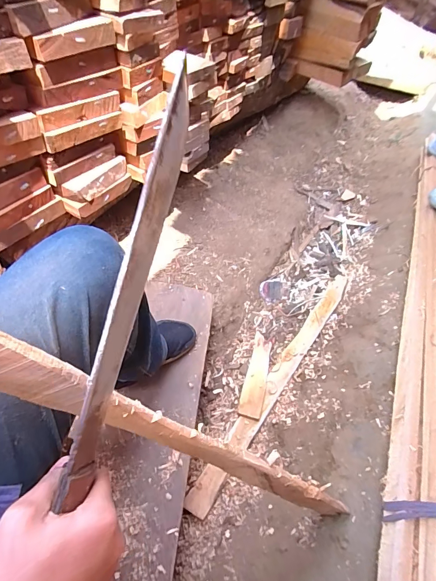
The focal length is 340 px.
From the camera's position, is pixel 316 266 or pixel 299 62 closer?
pixel 316 266

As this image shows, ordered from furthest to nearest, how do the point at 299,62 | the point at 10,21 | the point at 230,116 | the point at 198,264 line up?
the point at 299,62
the point at 230,116
the point at 198,264
the point at 10,21

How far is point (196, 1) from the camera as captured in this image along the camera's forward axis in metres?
0.922

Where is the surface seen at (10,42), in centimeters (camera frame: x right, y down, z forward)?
(-37.4, -44.8, 61.5)

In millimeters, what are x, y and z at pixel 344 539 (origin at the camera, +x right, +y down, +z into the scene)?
(261, 513, 702)

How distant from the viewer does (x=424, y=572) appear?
0.520m

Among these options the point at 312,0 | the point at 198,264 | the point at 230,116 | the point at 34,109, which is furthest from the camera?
the point at 312,0

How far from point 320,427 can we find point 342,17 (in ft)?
5.321

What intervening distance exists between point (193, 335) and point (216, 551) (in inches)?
18.56

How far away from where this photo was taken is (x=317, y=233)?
1359 millimetres

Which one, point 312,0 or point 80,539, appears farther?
point 312,0

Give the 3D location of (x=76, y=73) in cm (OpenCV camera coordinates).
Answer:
(-30.1, -46.2, 72.7)

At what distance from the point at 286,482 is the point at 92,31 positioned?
3.039ft

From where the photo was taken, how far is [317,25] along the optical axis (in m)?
1.475

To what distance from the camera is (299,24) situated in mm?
1441

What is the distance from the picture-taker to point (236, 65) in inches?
47.71

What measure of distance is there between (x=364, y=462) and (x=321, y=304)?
490 mm

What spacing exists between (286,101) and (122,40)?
129.0 centimetres

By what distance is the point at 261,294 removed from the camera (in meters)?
1.150

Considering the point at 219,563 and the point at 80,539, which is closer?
the point at 80,539

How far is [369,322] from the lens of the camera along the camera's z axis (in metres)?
1.062

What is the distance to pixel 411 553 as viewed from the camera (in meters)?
0.564

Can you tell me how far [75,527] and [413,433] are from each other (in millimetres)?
706
